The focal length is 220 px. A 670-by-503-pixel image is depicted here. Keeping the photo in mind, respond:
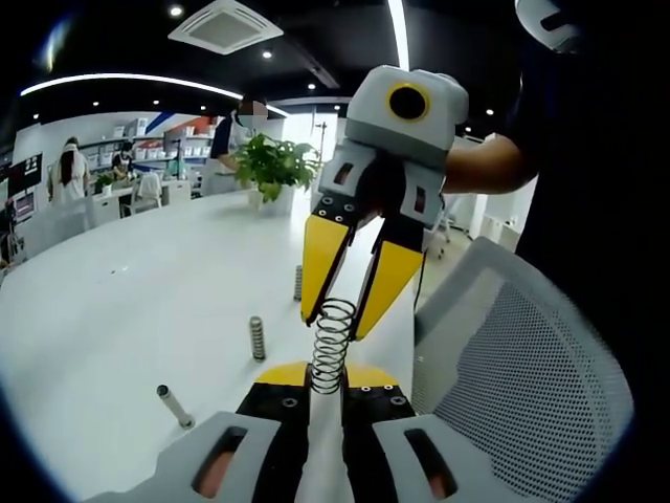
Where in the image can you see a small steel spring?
(333,347)

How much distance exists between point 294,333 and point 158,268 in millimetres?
339

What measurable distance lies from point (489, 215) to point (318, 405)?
4.968m

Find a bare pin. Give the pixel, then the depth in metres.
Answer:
(175,405), 0.114 metres

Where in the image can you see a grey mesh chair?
[523, 367]

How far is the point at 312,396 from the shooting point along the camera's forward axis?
0.191m

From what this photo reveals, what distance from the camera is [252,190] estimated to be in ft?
2.776

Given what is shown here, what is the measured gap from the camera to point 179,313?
265 mm

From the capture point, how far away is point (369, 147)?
14.7cm

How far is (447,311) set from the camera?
299 millimetres

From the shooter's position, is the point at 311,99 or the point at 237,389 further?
the point at 311,99

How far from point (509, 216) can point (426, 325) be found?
14.504 ft

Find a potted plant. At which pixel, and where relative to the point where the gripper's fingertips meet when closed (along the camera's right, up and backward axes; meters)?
(274, 167), offset (-0.211, 0.400, -0.628)

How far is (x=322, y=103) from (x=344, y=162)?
18.749ft

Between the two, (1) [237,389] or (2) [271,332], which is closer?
(1) [237,389]

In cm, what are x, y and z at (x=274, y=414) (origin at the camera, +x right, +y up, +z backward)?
(-2.0, -5.3, -6.2)

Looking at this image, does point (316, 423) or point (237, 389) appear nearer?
point (316, 423)

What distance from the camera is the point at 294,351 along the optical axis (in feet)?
0.808

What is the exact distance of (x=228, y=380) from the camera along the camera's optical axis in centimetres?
18.9

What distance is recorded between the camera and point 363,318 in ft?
0.287

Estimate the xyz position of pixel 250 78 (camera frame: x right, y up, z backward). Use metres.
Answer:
(-1.726, 3.901, -3.314)
